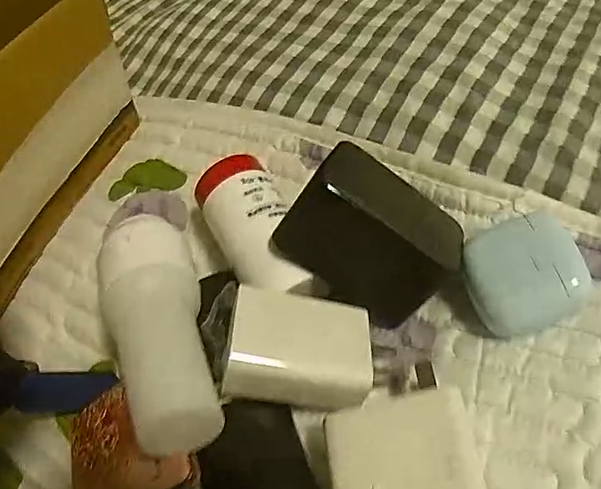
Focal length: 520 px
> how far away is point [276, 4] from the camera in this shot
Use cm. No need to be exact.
Approximately 34cm
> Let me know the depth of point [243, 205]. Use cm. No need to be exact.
Approximately 22cm
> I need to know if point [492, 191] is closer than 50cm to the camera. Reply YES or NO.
YES
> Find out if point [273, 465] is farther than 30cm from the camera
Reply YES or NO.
NO
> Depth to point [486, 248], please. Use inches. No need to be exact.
Approximately 8in
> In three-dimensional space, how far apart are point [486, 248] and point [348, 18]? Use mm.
Approximately 196mm
